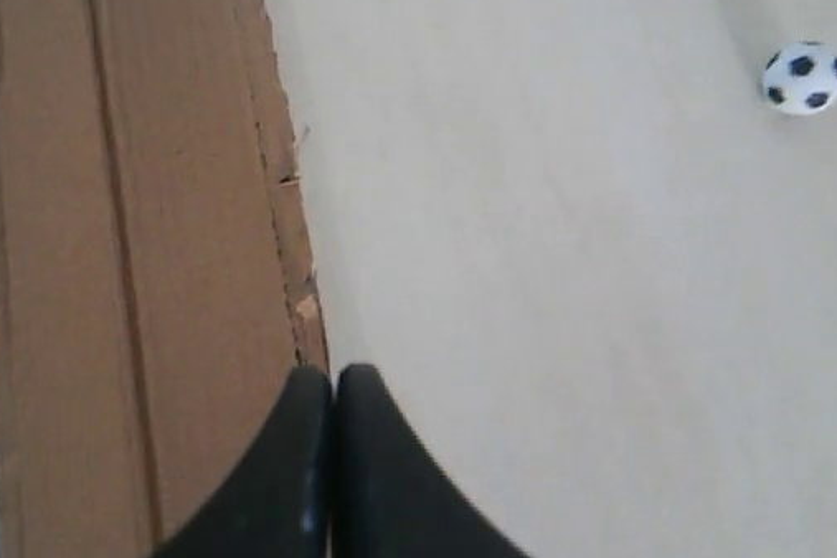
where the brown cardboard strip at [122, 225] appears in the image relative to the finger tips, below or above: Above.
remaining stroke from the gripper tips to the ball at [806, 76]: 32 centimeters.
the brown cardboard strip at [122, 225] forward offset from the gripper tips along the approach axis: 19 centimeters.
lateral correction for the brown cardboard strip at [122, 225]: Left: 8 centimeters.
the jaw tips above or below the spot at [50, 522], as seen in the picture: Above.
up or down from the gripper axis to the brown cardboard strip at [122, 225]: Down.
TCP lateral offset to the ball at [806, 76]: Right: 25 centimeters.
